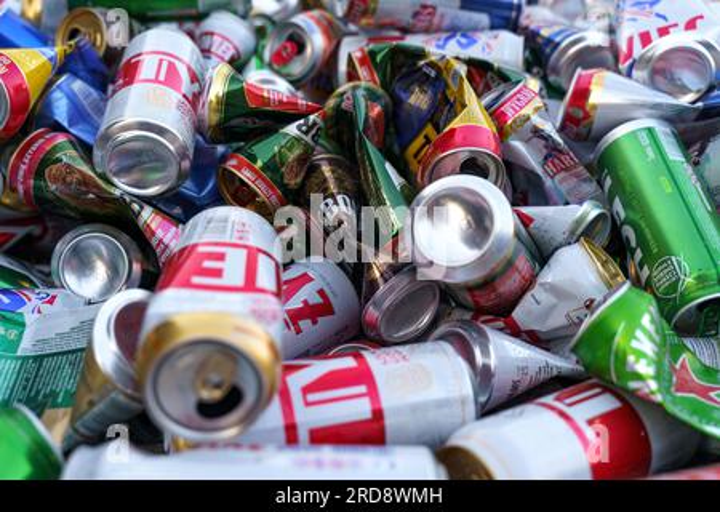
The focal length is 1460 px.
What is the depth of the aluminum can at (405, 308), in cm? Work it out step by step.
Endpoints: (400, 263), (400, 343)
Physical size ≈ 4.4 cm
Size in pixels = 343 − 263 = 80 px
Depth = focal length × physical size / size in pixels = 1460 × 4.4 / 80 = 80.3 cm
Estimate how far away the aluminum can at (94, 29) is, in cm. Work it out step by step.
Endpoints: (62, 17), (129, 41)
Physical size ≈ 4.7 cm
Size in pixels = √((129 − 62)² + (41 − 17)²) = 71 px
Depth = focal length × physical size / size in pixels = 1460 × 4.7 / 71 = 96.6 cm
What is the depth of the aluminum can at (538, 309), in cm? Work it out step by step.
Endpoints: (452, 318), (589, 239)
Physical size ≈ 8.6 cm
Size in pixels = √((589 − 452)² + (318 − 239)²) = 158 px
Depth = focal length × physical size / size in pixels = 1460 × 8.6 / 158 = 79.5 cm
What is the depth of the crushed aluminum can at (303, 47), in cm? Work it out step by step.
Endpoints: (325, 10), (280, 75)
Physical size ≈ 5.4 cm
Size in pixels = √((325 − 280)² + (75 − 10)²) = 79 px
Depth = focal length × physical size / size in pixels = 1460 × 5.4 / 79 = 99.8 cm
